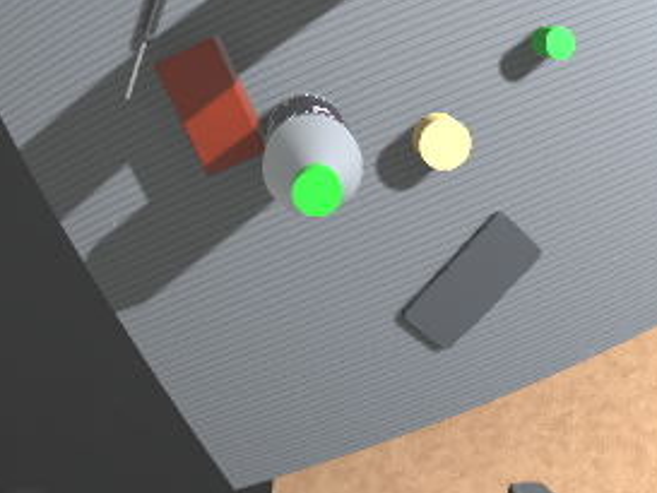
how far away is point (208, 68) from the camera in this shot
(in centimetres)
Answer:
45.4 cm
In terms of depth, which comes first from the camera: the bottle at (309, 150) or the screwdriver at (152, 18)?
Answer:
The bottle
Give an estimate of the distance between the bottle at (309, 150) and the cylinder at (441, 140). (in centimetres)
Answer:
18.3 cm
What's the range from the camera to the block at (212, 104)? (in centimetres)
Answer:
46.6 cm
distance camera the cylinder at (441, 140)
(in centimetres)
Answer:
50.9 cm
